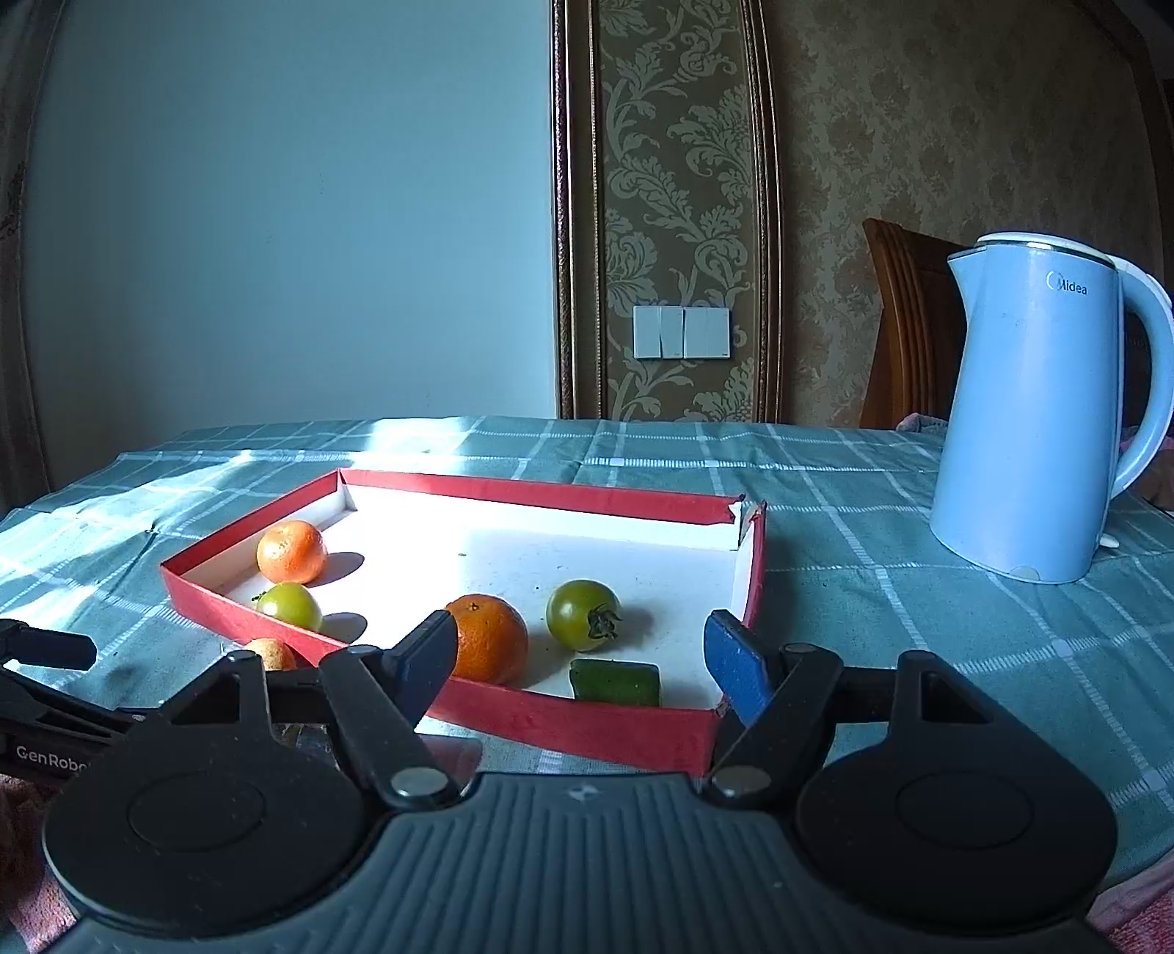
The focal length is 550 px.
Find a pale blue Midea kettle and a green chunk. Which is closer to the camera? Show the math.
Pale blue Midea kettle: at (1033, 465), depth ≈ 26.9 cm
Green chunk: at (596, 680), depth ≈ 18.9 cm
Depths: 18.9 < 26.9
Answer: green chunk
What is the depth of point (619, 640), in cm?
26.0
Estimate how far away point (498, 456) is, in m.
0.559
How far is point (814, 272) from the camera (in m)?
0.958
